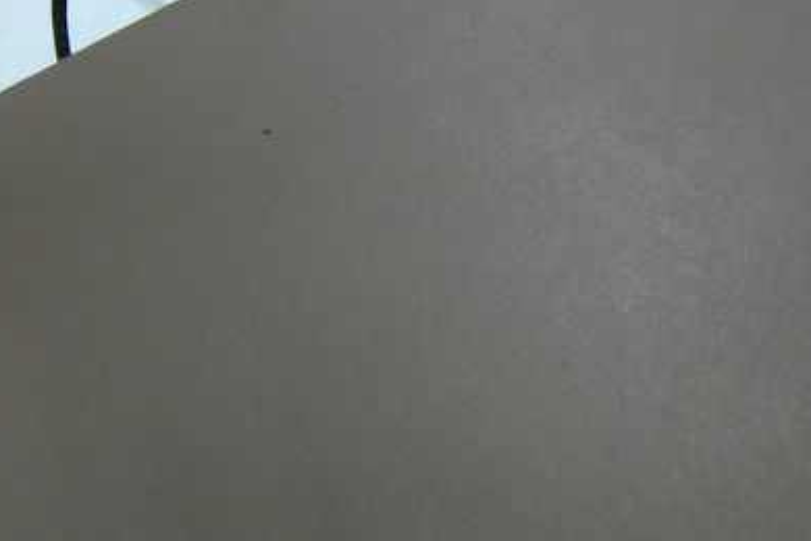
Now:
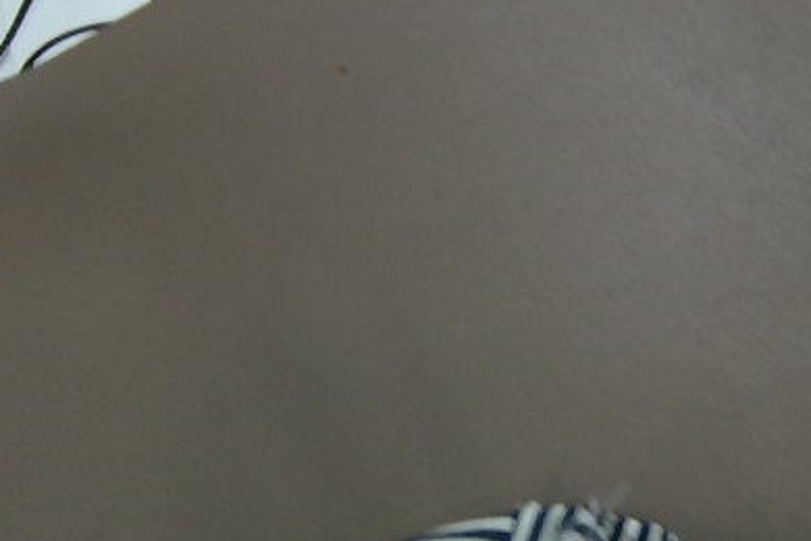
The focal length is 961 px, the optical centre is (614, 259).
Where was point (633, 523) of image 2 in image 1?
out of view
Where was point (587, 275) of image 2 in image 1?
[536, 345]
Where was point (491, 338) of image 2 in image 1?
[431, 416]
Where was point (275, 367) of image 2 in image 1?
[185, 457]
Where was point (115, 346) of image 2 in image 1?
[1, 440]
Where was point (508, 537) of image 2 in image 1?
out of view
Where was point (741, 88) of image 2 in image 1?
[693, 145]
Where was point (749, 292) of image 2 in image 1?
[712, 358]
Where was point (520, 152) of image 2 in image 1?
[460, 216]
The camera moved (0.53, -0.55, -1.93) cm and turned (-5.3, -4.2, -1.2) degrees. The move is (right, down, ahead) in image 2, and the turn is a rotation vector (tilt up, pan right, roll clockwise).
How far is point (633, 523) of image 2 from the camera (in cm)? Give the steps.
Same point in image 1: out of view, so can't triangulate
Depth by eye ~ 22.5 cm
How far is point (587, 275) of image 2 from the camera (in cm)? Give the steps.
Same point in image 1: (536, 345)
Lens distortion: small
Corrected for the turn = (536, 345) rotated by (5.3, 4.2, 1.2) degrees = (606, 255)
Parallax in y = 255 - 275 = -20 px
Pixels from centre = 255 - 259 = -4 px
Depth = (focal length * move down - pixels from centre * move ahead) / parallax = (961 * (-0.55) - (-4) * (-1.93)) / (-20) = (-528.55 - 7.72) / (-20) = -536.27 / (-20) = 26.8 cm
